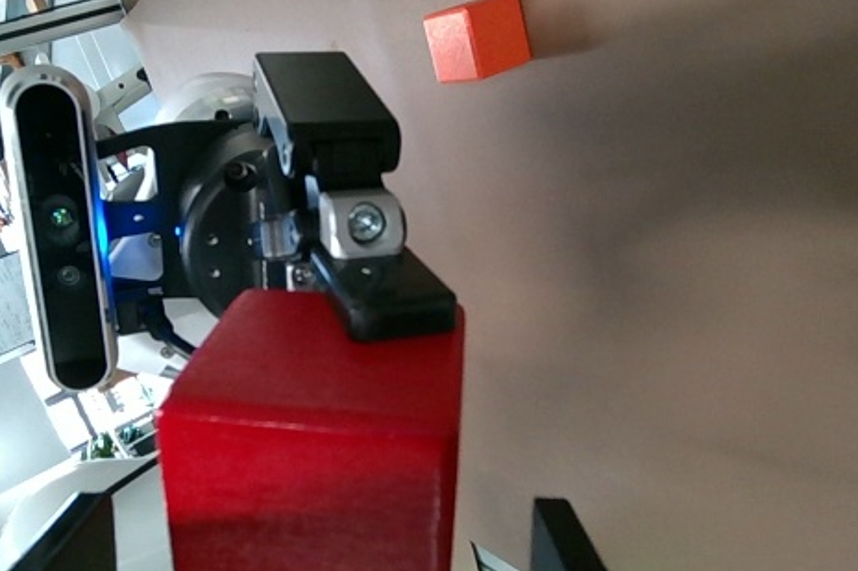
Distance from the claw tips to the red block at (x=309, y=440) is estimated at 1.9 cm.
